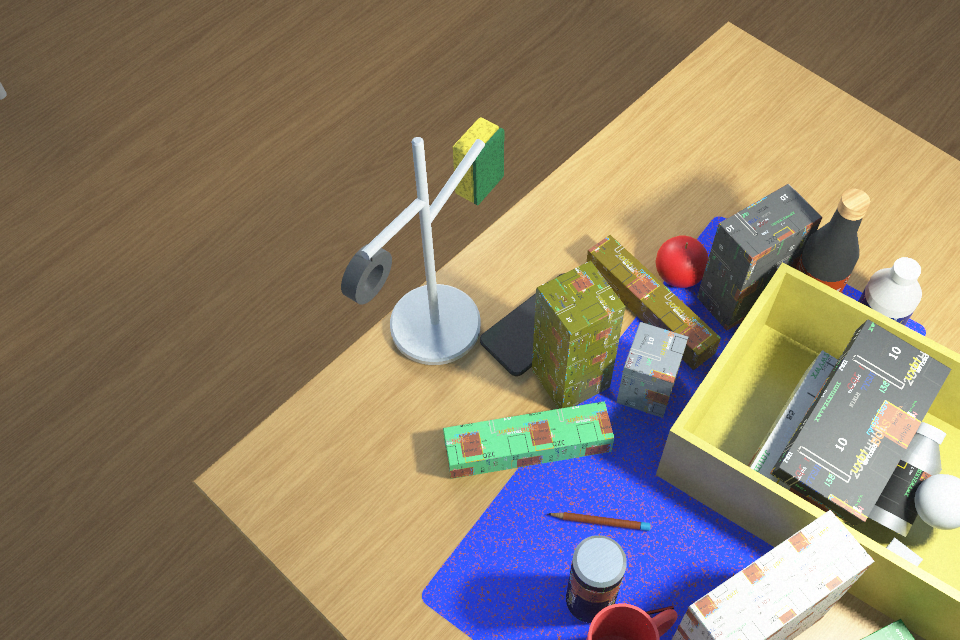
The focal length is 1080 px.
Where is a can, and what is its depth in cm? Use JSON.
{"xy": [595, 576], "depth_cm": 104.9}
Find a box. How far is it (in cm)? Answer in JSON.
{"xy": [651, 369], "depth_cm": 121.4}
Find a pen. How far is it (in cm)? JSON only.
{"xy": [602, 521], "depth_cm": 120.9}
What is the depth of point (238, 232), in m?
2.230
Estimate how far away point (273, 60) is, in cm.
247.9
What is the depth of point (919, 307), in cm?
135.7
